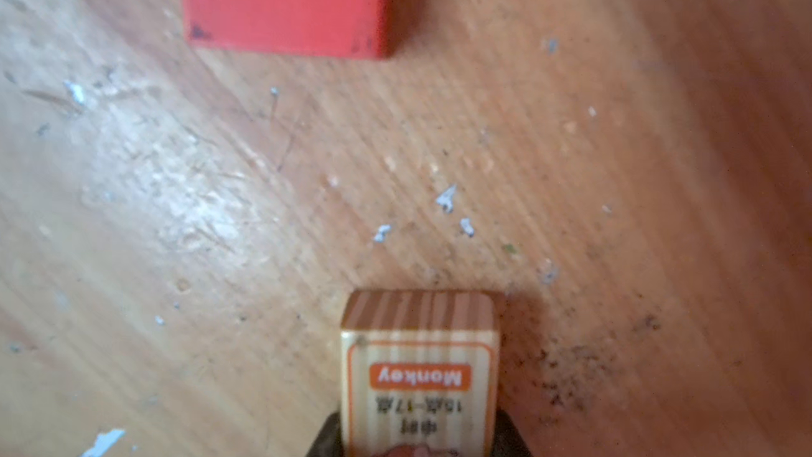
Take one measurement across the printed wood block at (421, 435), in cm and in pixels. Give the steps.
Actual size: about 2.9 cm
Edge pixels: (342, 435), (492, 436)
Size in the image = sqrt((492 - 342)^2 + (436 - 435)^2) = 150 px
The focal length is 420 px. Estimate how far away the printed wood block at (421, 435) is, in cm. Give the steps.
Distance from the camera = focal length * actual size / size in the image = 420 * 2.9 / 150 = 8.1 cm
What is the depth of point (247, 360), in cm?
9.3
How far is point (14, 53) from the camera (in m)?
0.077
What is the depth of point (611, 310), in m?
0.091
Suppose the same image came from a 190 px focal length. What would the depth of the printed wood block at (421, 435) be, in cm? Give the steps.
Distance from the camera = focal length * actual size / size in the image = 190 * 2.9 / 150 = 3.7 cm
